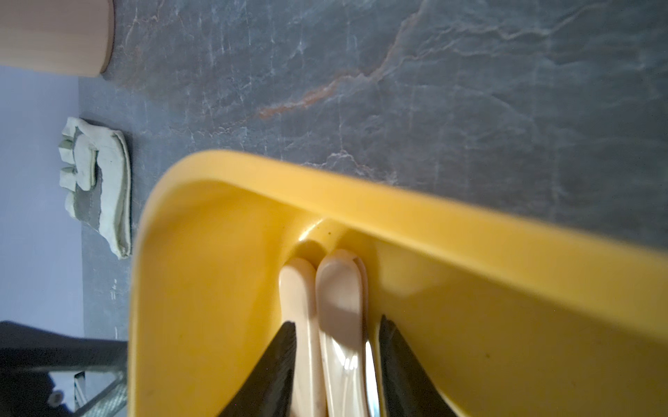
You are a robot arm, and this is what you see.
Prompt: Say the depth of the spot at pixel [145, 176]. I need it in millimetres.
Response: 219 millimetres

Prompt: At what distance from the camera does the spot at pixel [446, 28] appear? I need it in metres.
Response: 0.080 metres

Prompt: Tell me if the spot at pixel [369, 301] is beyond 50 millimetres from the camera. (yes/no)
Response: yes

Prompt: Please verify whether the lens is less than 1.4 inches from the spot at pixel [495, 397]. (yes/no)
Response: no

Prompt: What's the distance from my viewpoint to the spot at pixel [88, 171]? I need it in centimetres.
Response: 27.9 centimetres

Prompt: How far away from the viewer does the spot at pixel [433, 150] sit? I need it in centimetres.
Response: 8.4 centimetres

